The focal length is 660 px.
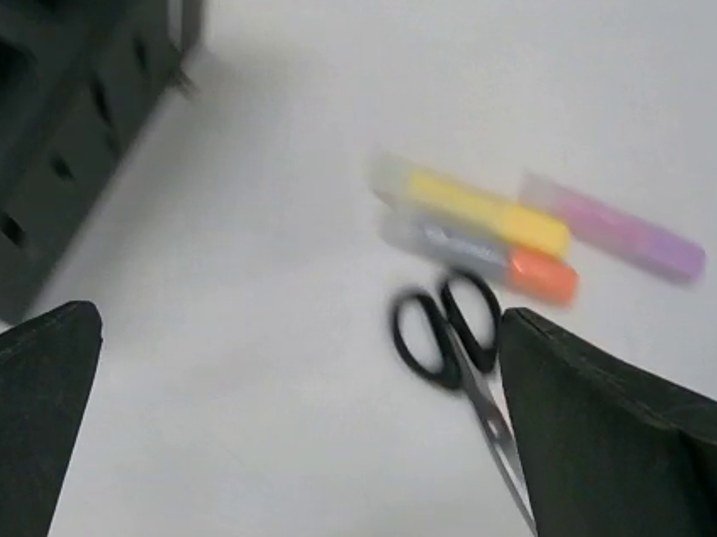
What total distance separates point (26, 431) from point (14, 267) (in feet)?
0.55

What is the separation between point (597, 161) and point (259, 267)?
22.7cm

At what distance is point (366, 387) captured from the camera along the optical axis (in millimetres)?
357

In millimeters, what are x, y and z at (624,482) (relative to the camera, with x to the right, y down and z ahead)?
(36, 29, 92)

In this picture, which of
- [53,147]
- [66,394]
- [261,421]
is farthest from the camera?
[261,421]

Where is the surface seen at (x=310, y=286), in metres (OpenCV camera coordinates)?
(-0.027, 0.009, 0.360)

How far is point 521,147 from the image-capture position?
412 millimetres

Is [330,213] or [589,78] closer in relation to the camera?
[330,213]

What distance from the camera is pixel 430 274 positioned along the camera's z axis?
37.9 centimetres

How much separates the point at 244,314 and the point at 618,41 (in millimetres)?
312

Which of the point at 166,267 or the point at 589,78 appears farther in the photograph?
the point at 589,78

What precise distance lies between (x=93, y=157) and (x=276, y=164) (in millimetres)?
112

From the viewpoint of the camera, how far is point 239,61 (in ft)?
1.23

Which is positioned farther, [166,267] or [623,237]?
[623,237]

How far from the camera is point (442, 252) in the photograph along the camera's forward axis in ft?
1.22

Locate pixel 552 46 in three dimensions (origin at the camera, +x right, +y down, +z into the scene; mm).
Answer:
(126, -146, 434)

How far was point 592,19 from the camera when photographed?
447 millimetres

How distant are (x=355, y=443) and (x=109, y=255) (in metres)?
0.16

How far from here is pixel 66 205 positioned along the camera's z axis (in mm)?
281

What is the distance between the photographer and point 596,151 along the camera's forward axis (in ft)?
1.40

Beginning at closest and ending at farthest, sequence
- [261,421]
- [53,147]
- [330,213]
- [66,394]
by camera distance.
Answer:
1. [66,394]
2. [53,147]
3. [261,421]
4. [330,213]

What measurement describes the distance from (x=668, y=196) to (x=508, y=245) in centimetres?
12.9

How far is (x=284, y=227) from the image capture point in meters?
0.36
